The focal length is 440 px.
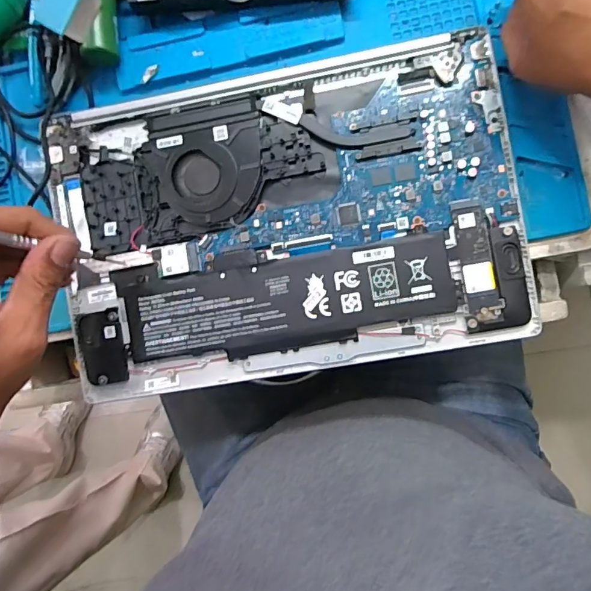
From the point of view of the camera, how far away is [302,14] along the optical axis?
1.161ft

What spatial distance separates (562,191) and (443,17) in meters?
0.166

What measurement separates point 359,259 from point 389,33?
0.607 ft

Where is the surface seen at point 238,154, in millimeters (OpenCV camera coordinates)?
(-43, -109, 345)

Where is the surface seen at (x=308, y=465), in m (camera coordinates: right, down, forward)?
(0.011, 0.132, 0.338)

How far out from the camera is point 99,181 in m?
0.365

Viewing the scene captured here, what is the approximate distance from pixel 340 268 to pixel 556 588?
226mm

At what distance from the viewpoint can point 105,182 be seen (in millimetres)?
363

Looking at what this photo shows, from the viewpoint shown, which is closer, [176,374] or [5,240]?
[5,240]

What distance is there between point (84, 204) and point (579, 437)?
1.058m

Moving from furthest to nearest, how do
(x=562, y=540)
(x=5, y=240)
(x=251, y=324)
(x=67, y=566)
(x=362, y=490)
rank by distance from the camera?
(x=67, y=566) > (x=251, y=324) > (x=362, y=490) > (x=5, y=240) > (x=562, y=540)

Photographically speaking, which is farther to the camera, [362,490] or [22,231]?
[362,490]

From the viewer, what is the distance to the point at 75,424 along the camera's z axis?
45.80 inches

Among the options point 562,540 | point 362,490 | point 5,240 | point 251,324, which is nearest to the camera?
point 562,540

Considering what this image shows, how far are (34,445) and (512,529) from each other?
3.512 ft

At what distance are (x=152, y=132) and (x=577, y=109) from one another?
327mm

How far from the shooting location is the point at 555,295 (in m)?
0.350

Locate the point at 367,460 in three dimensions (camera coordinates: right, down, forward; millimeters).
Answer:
(53, 122, 321)

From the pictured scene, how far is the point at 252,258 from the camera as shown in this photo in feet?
1.121

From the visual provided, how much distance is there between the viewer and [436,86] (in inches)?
12.91

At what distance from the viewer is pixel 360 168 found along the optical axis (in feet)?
1.096

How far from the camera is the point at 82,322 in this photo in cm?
36.3

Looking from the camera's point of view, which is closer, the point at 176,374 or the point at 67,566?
the point at 176,374
